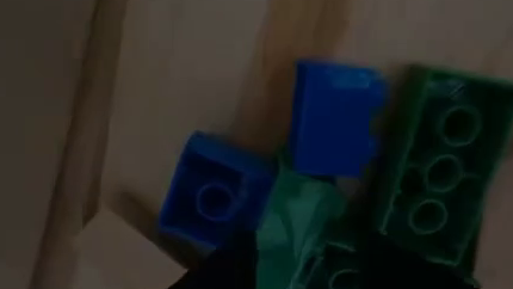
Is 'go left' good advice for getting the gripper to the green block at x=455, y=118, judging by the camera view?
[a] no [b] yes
[a] no
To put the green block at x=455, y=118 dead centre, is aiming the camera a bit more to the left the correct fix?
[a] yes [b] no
[b] no
